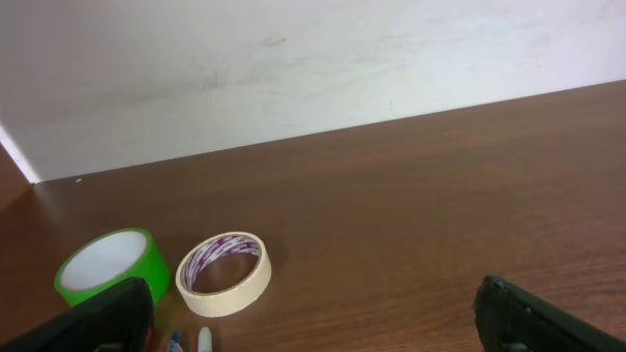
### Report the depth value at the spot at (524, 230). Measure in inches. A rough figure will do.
~13 in

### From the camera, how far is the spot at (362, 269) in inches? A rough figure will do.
~13 in

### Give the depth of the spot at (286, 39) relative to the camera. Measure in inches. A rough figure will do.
~21 in

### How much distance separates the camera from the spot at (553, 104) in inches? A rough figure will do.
~22 in

